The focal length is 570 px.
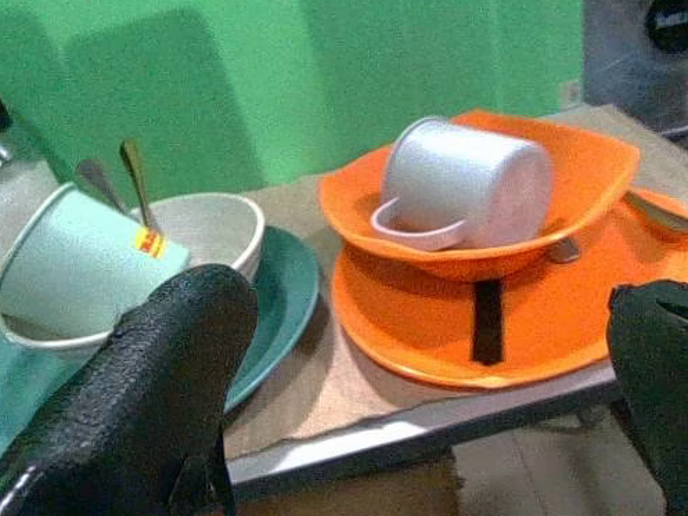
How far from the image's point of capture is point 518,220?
323 millimetres

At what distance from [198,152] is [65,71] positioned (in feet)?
0.42

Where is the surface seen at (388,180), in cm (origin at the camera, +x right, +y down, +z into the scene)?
(2.9, -5.0, 35.8)

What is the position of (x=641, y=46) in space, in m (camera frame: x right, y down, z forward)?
(0.416, -0.297, 0.751)

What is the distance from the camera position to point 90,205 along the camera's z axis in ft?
1.05

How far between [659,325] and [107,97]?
20.63 inches

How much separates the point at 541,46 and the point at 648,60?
14.11 inches

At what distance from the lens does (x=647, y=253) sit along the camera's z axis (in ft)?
1.05

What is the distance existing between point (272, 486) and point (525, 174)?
216 millimetres

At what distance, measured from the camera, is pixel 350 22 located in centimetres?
49.1

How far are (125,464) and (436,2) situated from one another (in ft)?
1.65

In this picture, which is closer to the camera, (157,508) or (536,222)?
(157,508)

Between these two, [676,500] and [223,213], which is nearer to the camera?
[676,500]

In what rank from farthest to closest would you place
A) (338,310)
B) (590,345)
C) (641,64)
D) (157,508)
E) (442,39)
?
(641,64) > (442,39) > (338,310) > (590,345) > (157,508)

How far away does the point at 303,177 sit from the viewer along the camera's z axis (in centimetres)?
55.6

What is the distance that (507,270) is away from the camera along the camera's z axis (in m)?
0.32

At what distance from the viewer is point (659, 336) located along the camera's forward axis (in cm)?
8.0

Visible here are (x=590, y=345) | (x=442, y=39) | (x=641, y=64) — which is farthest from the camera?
(x=641, y=64)

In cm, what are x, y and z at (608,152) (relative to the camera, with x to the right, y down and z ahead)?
(16.3, -6.5, 33.4)

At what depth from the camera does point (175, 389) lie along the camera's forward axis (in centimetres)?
7.2

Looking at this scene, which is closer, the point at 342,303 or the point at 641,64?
the point at 342,303

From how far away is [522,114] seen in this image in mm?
544

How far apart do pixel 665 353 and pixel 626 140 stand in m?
0.45
